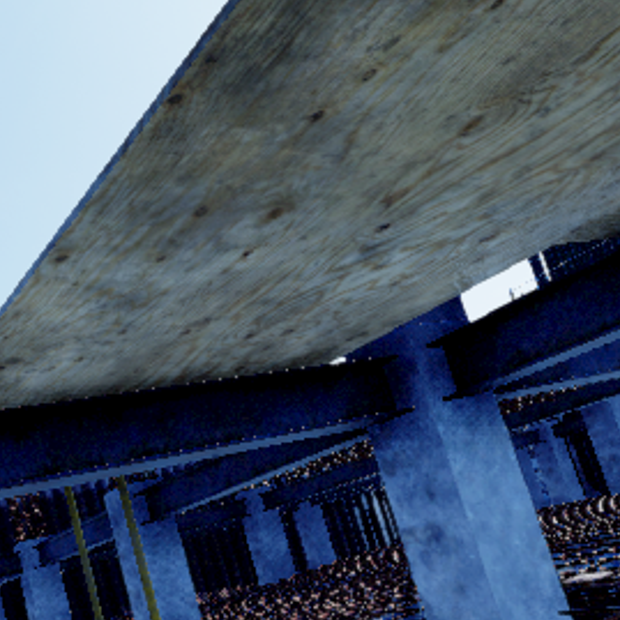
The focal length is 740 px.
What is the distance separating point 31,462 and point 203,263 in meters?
1.66

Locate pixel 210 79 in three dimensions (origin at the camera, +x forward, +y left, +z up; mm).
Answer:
(1575, 214, 452)

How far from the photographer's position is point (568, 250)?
25896mm

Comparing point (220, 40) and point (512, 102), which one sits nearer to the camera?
point (220, 40)

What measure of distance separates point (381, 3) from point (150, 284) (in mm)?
1229

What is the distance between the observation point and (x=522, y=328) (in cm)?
461

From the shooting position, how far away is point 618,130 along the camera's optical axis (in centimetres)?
258

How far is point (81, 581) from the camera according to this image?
70.5ft

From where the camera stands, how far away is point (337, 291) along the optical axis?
3234 millimetres

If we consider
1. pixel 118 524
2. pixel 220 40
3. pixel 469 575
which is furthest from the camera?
pixel 118 524

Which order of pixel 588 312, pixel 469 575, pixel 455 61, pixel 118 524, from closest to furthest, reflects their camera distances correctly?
pixel 455 61
pixel 588 312
pixel 469 575
pixel 118 524

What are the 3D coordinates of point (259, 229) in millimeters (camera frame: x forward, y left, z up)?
(2353, 173, 232)

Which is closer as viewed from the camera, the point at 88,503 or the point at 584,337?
the point at 584,337

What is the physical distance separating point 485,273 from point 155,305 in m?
1.71

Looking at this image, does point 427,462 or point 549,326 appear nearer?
point 549,326

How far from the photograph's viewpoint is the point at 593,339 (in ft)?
13.5

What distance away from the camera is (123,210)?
194cm

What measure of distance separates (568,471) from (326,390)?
61.1ft

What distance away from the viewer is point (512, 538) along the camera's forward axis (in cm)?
473

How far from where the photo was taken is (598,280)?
426 cm

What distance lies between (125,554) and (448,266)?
6.69 meters

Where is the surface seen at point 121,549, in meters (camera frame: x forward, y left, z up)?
(8.65, 2.37, -3.01)

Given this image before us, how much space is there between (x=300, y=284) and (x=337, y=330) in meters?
0.93
